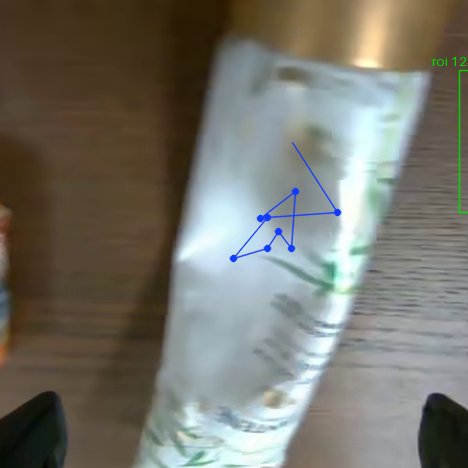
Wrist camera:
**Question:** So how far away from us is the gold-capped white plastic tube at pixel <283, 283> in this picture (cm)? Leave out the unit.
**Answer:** 13.1

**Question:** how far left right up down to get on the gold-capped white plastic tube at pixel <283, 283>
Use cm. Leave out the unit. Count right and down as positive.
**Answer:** [1.3, -0.9]

